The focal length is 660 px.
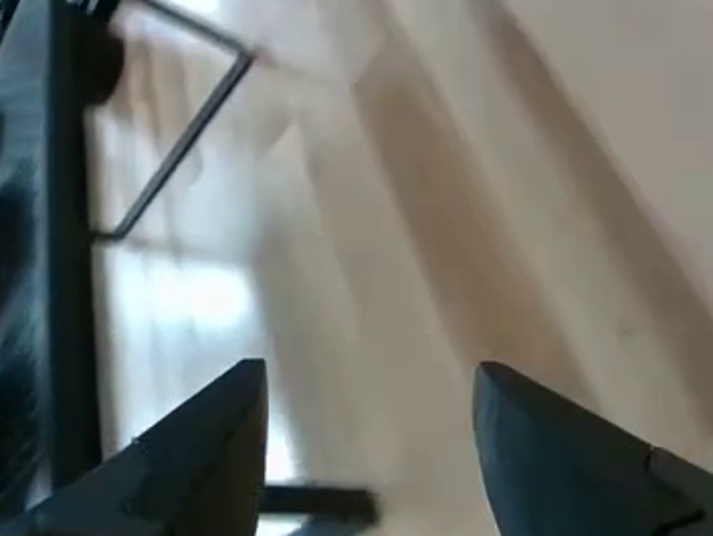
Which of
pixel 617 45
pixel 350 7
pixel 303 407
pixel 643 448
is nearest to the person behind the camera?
pixel 643 448

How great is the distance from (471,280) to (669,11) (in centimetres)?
11.4

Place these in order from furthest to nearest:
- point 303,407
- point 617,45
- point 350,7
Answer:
1. point 350,7
2. point 303,407
3. point 617,45

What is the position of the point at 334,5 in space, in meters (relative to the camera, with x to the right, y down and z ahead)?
(-0.013, -0.150, 0.376)

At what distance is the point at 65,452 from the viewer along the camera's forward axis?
196mm

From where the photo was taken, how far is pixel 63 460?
7.66 inches

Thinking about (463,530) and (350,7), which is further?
(350,7)

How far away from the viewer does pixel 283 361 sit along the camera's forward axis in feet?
1.122

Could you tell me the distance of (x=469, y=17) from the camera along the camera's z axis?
0.294 m

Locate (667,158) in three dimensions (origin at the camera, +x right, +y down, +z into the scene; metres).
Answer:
(0.099, -0.035, 0.214)

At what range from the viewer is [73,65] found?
30.6cm

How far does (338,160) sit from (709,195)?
185mm

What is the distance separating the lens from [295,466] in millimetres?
316

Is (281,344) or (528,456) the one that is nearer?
(528,456)

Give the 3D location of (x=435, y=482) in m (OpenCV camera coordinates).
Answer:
(0.030, 0.083, 0.254)

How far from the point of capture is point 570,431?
8.0 centimetres

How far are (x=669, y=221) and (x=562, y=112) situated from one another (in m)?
0.062

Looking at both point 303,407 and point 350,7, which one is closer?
point 303,407

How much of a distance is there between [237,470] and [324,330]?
9.54 inches

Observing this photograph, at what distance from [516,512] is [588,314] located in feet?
0.478

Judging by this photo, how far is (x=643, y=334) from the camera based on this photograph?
20.8 cm

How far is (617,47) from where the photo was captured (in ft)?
0.776

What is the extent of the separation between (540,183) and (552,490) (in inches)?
7.23
